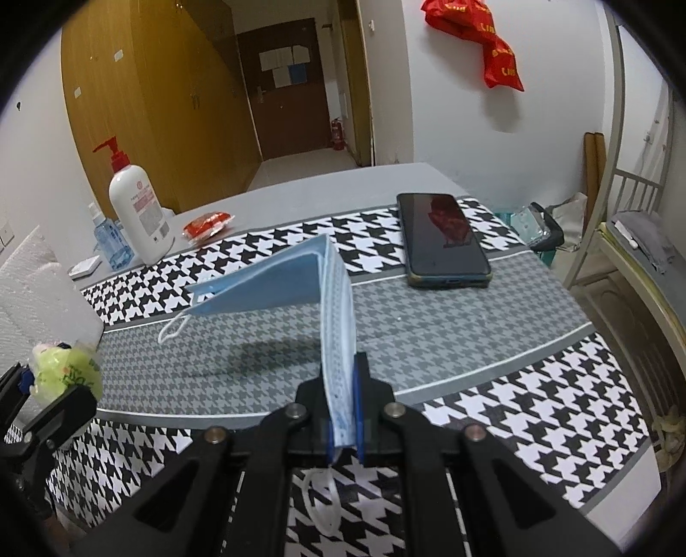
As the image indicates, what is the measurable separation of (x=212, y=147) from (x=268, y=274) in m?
2.165

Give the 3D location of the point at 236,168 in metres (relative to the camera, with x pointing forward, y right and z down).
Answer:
(2.241, -1.051, -1.221)

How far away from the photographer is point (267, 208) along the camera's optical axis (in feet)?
1.184

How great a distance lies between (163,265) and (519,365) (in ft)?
1.344

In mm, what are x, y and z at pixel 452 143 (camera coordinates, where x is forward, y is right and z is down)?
(1059, 535, -725)

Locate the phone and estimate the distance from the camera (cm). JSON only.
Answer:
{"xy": [442, 240], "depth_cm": 23.7}

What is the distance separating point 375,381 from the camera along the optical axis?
0.307 ft

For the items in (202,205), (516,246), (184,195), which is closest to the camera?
(516,246)

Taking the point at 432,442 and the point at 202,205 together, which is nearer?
the point at 432,442

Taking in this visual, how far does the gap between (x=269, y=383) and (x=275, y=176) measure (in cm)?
299.2

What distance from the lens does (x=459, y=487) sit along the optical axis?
5.5 centimetres

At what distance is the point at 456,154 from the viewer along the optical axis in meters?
1.100

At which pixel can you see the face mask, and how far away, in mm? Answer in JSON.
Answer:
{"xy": [275, 283], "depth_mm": 129}

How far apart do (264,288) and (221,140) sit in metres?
2.416

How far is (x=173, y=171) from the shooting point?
44.67 inches

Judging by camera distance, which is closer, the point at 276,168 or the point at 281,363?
the point at 281,363

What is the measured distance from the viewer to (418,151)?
1.086 metres

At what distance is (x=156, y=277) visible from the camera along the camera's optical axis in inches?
11.15

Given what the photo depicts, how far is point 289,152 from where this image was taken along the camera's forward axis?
130.37 inches
